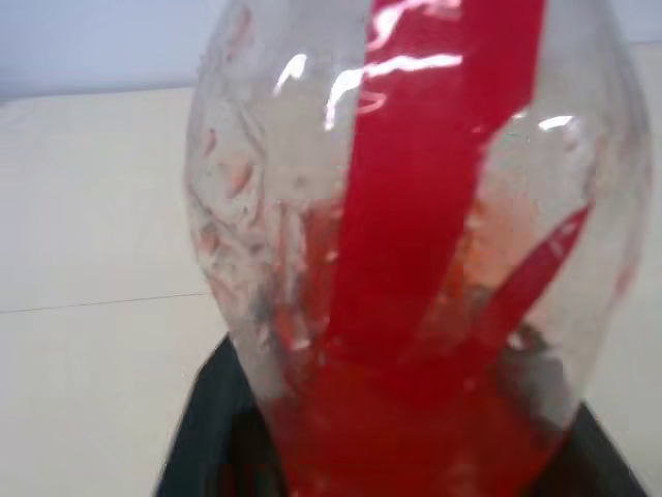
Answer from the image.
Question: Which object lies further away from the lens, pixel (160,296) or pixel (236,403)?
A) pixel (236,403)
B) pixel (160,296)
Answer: B

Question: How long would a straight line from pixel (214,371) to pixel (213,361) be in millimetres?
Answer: 3 millimeters

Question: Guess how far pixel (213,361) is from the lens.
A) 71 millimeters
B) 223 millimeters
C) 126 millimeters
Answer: A

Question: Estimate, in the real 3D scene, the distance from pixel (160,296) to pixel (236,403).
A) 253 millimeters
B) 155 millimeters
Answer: B

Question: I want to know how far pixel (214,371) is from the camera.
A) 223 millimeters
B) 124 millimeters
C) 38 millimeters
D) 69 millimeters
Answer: D

